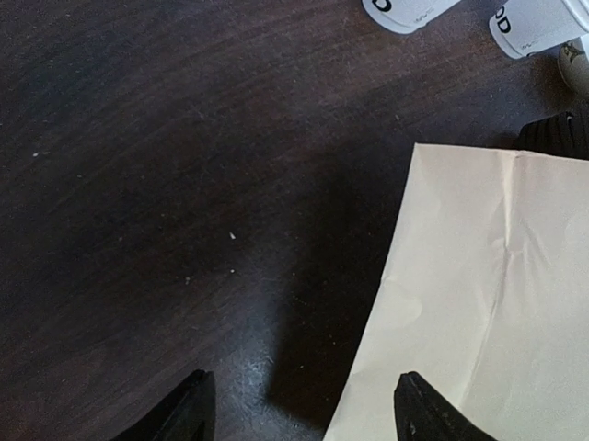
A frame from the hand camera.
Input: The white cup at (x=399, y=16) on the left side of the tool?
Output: nope
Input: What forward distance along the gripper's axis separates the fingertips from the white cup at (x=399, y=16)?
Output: 19.3 centimetres
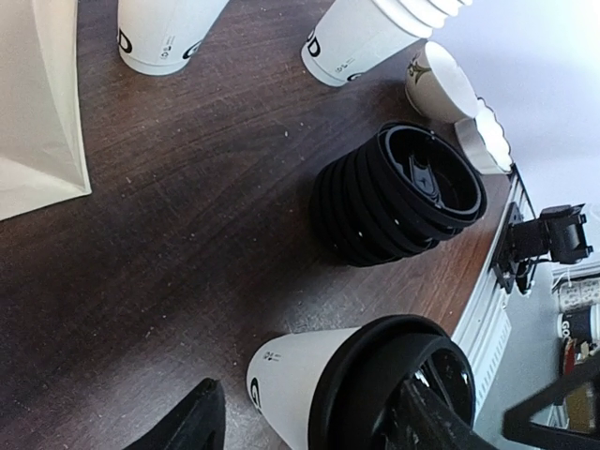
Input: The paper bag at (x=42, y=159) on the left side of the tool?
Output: yep
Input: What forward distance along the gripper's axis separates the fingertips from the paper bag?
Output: 4.9 centimetres
